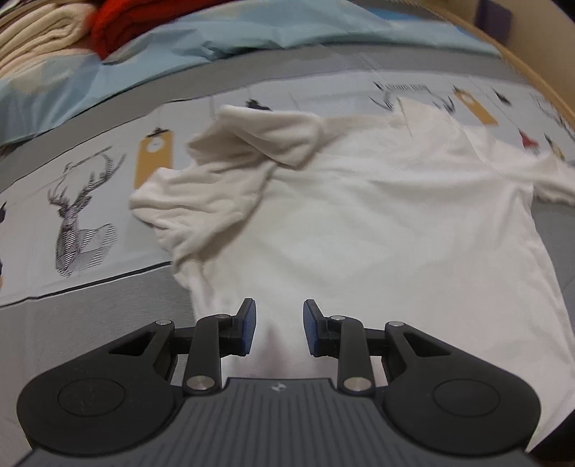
<question>How far does the surface at (299, 247) lie from the point of view of this shot? I need it in centimetres. Reply in plain English.</question>
<answer>I'd say 26.3 cm.</answer>
<question>How far does the surface at (470, 133) lie from the point of view of this shot? I need it in centimetres. Reply in plain English.</question>
<answer>I'd say 34.5 cm.</answer>
<question>How far does the surface at (390, 179) lie from the point of view of this shot? I need it in centimetres. Reply in plain English.</question>
<answer>I'd say 29.8 cm.</answer>
<question>How far does the surface at (361, 130) lie from the point of view of this shot? I need it in centimetres. Reply in plain English.</question>
<answer>I'd say 34.8 cm.</answer>
<question>How far does the surface at (96, 197) lie from the point of view of this shot? I need it in centimetres. Reply in plain English.</question>
<answer>I'd say 32.0 cm.</answer>
